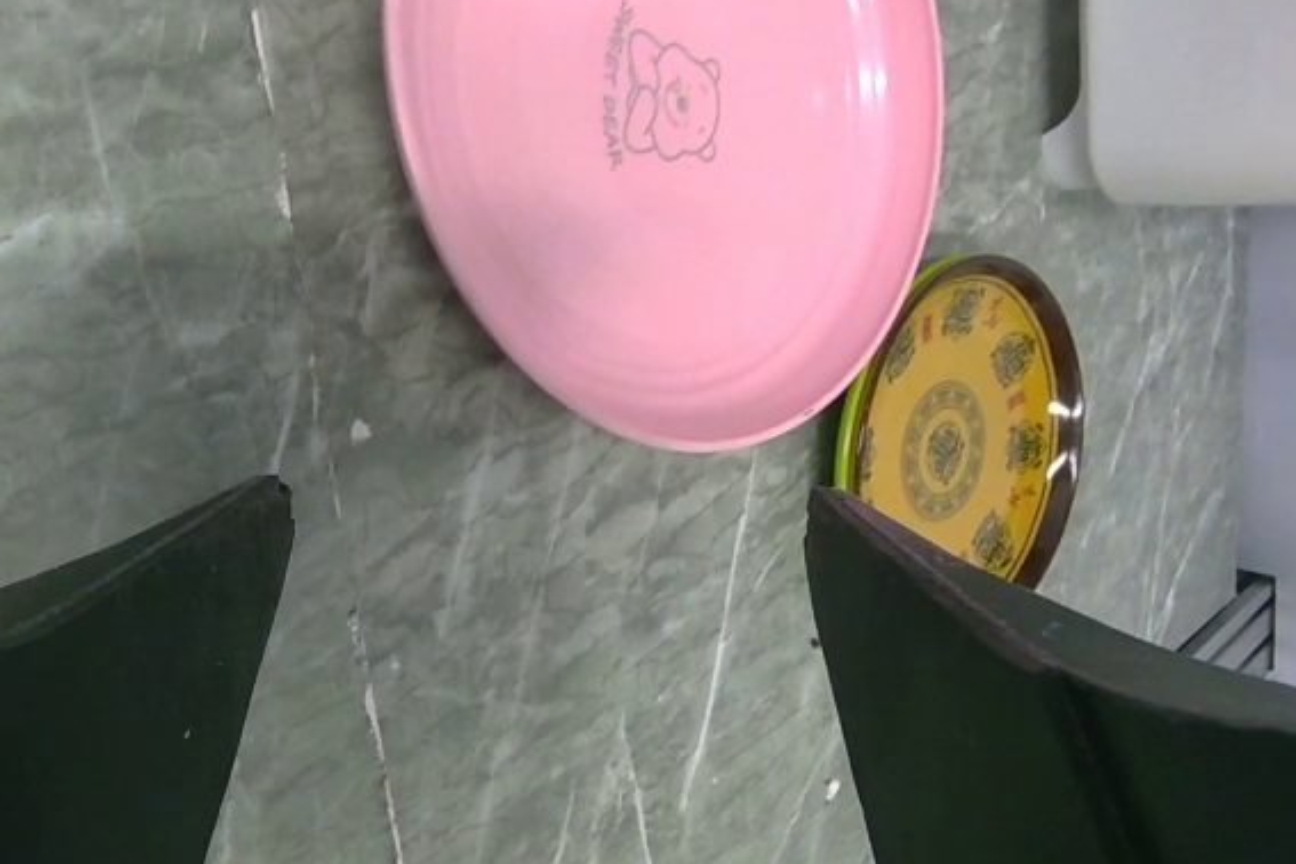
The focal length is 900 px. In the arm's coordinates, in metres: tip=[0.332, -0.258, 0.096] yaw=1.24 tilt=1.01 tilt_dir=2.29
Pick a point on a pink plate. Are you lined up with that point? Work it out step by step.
Pink plate: pixel (664, 49)
Going straight down, the gripper lands at: (349, 453)
Gap right in the image ≈ 0.090 m
Gap up in the image ≈ 0.111 m
Image right, in the arm's axes = (cos(yaw), sin(yaw)) = (cos(1.24), sin(1.24)) = (0.325, 0.946)
Image up, in the arm's axes = (-sin(yaw), cos(yaw)) = (-0.946, 0.325)
Move = gap right · image right + gap up · image up = 0.090 · (0.325, 0.946) + 0.111 · (-0.946, 0.325) = (-0.076, 0.121) m
New position = tip + move = (0.332, -0.258) + (-0.076, 0.121) = (0.256, -0.137) m
Length of the move = √((-0.076)² + 0.121²) = 0.143 m
Lined up (within 0.02 m)? 0.143 ≥ 0.02, so no
